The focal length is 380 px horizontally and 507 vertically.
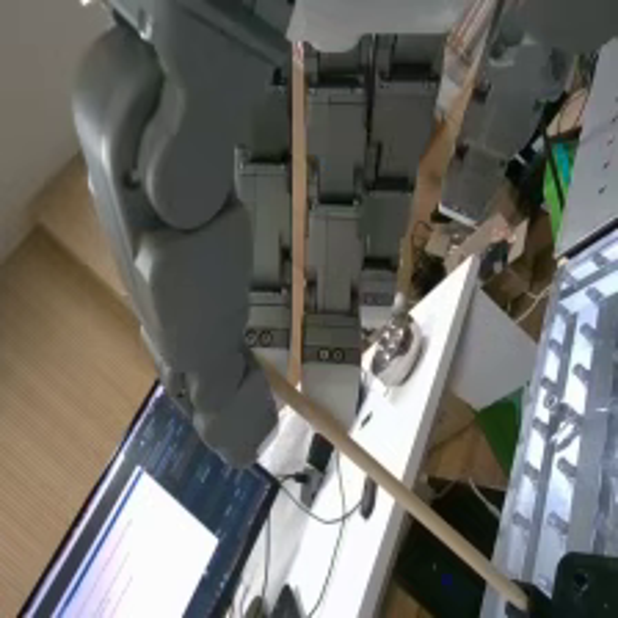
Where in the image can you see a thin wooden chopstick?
(401, 489)

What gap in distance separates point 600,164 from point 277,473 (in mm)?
756

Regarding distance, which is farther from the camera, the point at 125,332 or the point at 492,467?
the point at 125,332

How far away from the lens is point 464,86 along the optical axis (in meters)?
2.68

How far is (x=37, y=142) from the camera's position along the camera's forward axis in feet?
7.36

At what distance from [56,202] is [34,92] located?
1.783ft

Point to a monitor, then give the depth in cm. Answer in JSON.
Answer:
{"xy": [153, 511], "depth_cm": 76.7}

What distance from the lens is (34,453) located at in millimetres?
2215

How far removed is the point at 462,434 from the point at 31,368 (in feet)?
8.21

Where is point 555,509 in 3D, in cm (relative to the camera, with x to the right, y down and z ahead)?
(13.5, 8.5, 20.9)

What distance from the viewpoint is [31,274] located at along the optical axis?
2.44m

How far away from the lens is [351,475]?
0.70 metres

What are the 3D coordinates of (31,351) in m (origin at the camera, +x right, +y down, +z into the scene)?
(-1.752, 0.206, 2.333)

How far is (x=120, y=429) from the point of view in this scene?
2.35 m

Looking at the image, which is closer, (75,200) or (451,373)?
(451,373)

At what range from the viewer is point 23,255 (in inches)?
96.50

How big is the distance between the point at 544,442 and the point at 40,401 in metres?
2.75

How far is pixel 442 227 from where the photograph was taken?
260.5 centimetres

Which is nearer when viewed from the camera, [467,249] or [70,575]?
[70,575]
